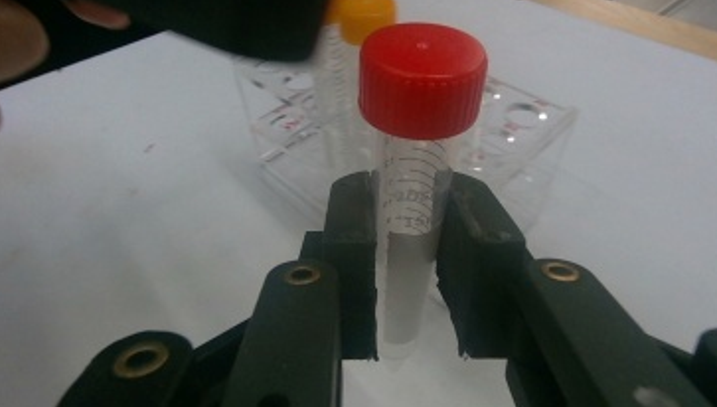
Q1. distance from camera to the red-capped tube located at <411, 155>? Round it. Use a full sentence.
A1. The estimated depth of the red-capped tube located at <411, 155> from the camera is 6 cm.

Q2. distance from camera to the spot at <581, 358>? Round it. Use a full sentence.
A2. The estimated depth of the spot at <581, 358> from the camera is 5 cm.

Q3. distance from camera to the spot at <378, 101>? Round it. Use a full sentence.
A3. The estimated depth of the spot at <378, 101> from the camera is 6 cm.

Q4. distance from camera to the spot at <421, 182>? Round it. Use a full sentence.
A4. The estimated depth of the spot at <421, 182> from the camera is 7 cm.

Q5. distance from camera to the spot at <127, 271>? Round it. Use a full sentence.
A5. The estimated depth of the spot at <127, 271> from the camera is 23 cm.

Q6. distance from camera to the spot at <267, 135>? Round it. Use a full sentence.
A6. The estimated depth of the spot at <267, 135> from the camera is 25 cm.

